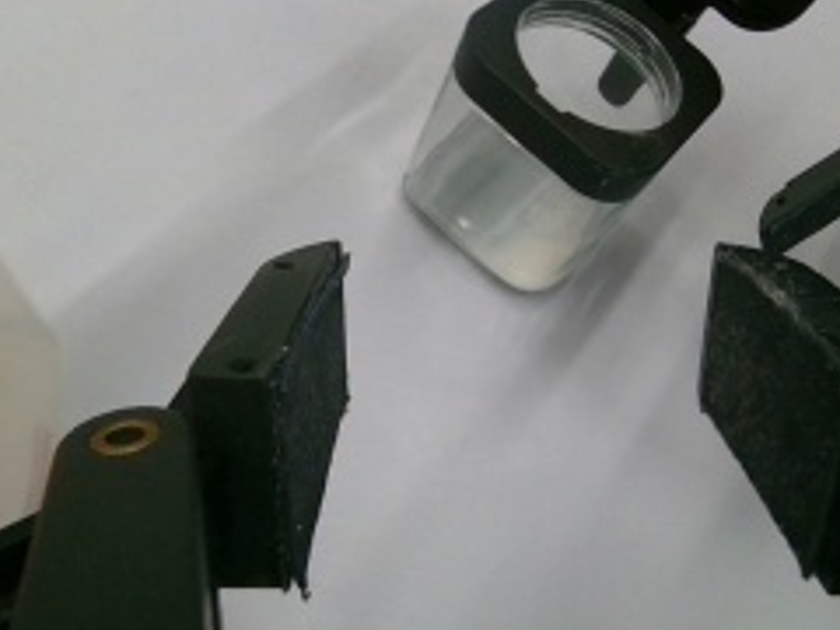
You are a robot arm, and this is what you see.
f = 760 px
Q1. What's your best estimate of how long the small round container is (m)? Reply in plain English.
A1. It's 0.102 m long.

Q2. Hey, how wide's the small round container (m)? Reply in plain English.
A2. It measures about 0.067 m.

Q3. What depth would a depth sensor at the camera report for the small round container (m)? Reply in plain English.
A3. It's 0.221 m away.

